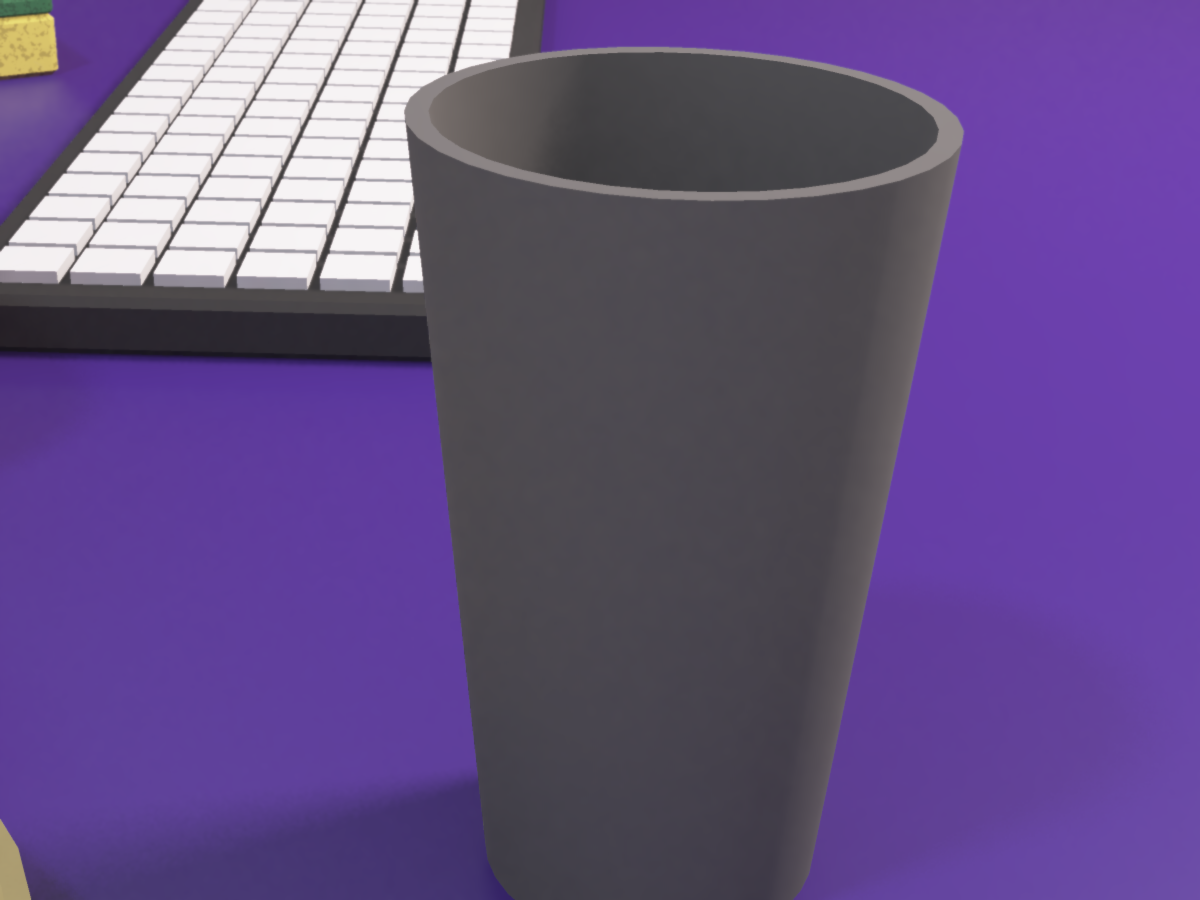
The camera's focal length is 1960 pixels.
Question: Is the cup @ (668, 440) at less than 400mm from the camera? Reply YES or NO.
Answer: YES

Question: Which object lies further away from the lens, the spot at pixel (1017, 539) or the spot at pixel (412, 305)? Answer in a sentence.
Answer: Depth comparison of the spot at pixel (1017, 539) and the spot at pixel (412, 305): the farther is the spot at pixel (412, 305).

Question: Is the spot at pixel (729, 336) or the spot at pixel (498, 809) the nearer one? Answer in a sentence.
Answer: Comparing the spot at pixel (729, 336) and the spot at pixel (498, 809), the smaller distance from the camera belongs to the spot at pixel (729, 336).

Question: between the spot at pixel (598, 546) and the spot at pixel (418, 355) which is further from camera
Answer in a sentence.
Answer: Checking the spot at pixel (598, 546) against the spot at pixel (418, 355), the farther from the camera turns out to be the spot at pixel (418, 355).

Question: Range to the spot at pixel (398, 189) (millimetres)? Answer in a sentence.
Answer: Looking through the camera, the spot at pixel (398, 189) is about 511mm away.

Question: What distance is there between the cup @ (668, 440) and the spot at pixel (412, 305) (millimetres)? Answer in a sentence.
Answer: The vector from the cup @ (668, 440) to the spot at pixel (412, 305) has a length of 226mm.

